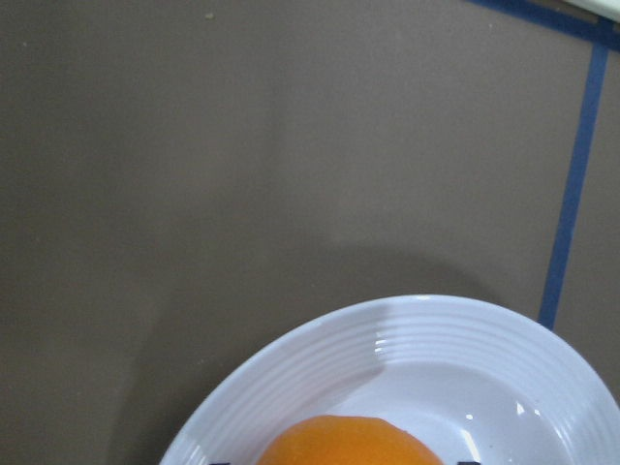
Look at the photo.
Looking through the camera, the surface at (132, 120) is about 0.186 meters away.
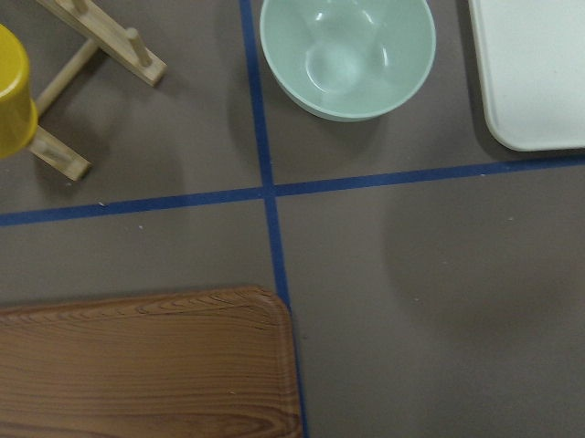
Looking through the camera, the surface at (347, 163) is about 0.366 meters away.
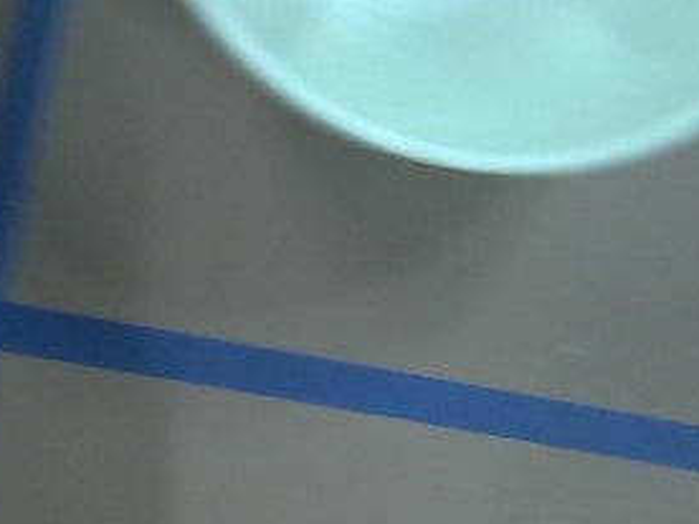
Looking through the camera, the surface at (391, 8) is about 0.238 meters away.
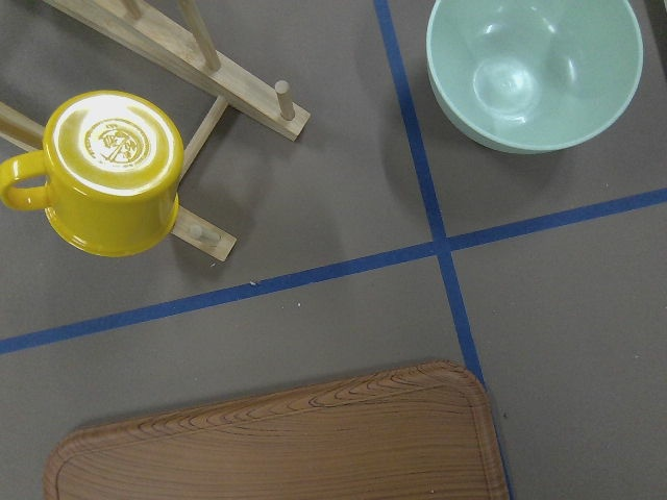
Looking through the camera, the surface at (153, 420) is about 0.321 meters away.
